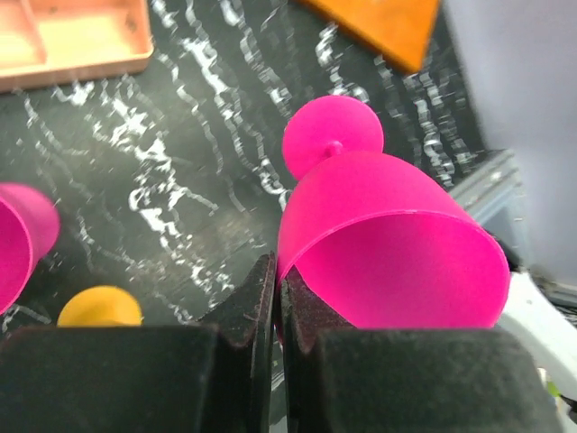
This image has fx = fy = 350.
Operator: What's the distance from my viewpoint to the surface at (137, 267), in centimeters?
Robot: 36 cm
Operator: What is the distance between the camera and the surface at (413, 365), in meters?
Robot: 0.03 m
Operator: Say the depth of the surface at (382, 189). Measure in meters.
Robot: 0.11 m
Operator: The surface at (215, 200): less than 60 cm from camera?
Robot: Yep
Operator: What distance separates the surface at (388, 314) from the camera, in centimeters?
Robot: 16 cm
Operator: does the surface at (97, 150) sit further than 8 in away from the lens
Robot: Yep
